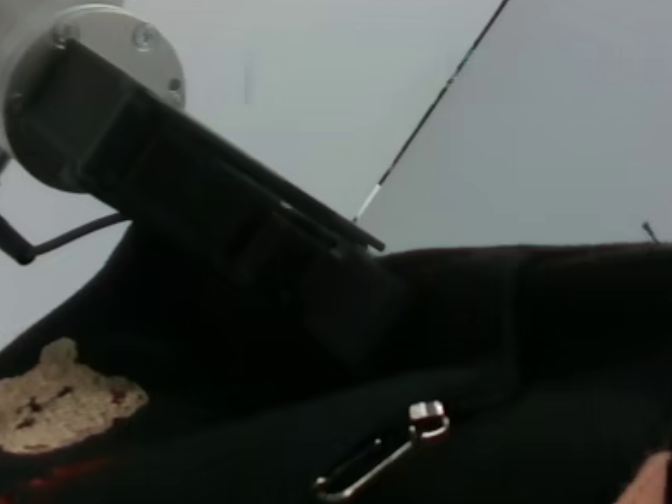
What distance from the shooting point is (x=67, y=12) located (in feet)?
1.24

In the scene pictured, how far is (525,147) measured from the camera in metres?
0.88

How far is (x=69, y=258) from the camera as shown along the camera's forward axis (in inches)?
31.26

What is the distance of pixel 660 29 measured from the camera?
0.86m

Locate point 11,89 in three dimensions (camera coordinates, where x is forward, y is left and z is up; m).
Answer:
(0.374, 0.115, 0.058)

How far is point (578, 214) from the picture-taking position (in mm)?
807

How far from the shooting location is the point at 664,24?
2.829 ft

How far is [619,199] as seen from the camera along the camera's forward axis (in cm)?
79.2

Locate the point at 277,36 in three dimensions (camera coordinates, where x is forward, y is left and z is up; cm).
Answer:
(85.9, 4.8, 17.9)

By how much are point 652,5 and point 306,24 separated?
0.969ft

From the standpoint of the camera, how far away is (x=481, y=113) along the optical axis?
0.94 meters

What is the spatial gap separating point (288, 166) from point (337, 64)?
100 millimetres

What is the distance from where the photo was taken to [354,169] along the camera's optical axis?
94.0 centimetres

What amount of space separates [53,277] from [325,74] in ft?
0.94

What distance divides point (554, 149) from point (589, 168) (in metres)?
0.04

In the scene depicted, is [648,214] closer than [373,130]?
Yes

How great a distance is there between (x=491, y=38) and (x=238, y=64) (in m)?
0.27

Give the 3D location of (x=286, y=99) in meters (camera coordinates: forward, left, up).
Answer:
(0.878, 0.042, 0.129)

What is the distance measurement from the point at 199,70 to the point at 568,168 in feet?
1.01
